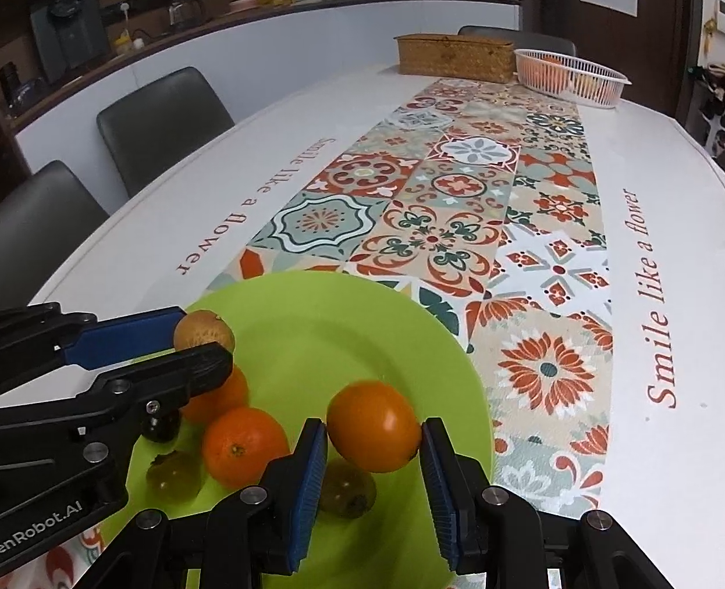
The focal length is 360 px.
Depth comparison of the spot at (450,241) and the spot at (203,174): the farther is the spot at (203,174).
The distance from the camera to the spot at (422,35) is 694 mm.
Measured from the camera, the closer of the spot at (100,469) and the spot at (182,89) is the spot at (100,469).
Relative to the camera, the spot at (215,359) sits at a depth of 122 mm.
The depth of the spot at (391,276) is 247 mm.
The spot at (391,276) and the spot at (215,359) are 149 mm apart.
